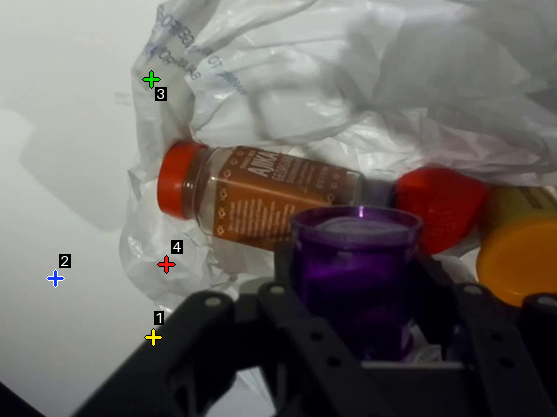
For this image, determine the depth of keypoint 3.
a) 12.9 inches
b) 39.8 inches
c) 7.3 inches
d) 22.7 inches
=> c
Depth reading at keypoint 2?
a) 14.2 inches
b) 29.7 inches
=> a
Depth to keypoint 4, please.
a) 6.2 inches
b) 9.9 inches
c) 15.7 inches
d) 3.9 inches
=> b
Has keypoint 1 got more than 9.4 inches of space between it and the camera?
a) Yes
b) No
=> b
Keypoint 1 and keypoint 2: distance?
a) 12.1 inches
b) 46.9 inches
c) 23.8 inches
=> a
